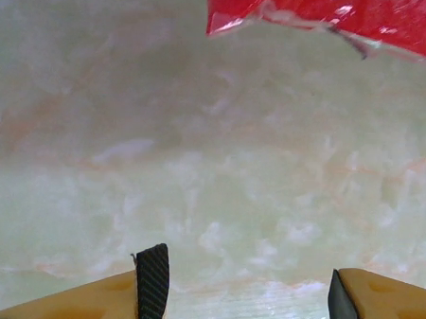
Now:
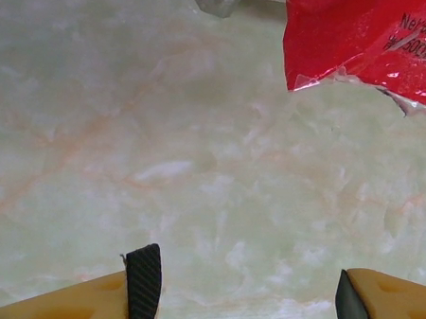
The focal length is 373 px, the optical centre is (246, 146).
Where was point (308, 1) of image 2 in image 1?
out of view
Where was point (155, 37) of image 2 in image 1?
[104, 9]
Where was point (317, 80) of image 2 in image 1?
[240, 19]
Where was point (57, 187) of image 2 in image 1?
[9, 175]
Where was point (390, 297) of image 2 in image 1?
on the gripper
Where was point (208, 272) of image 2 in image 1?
[181, 256]
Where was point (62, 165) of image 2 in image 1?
[13, 150]
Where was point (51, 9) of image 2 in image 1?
out of view
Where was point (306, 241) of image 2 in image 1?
[290, 218]
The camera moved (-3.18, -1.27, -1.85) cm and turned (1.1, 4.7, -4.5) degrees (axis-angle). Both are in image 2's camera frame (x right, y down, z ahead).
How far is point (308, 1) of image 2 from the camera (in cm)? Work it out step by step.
Match in image 1: out of view, so can't triangulate
Depth: about 13.5 cm
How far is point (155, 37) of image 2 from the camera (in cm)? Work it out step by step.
Match in image 1: (104, 9)
Lens distortion: small
Corrected for the turn = (104, 9) rotated by (-1.1, -4.7, 4.5) degrees = (80, 0)
Disparity in x = 80 - 155 = -75 px
Pixels from centre = 80 - 246 = -166 px
Depth = (focal length * move right - pixels from centre * move ahead) / disparity = (373 * (-3.18) - (-166) * (-1.85)) / (-75) = (-1186.14 - 307.1) / (-75) = -1493.24 / (-75) = 19.9 cm
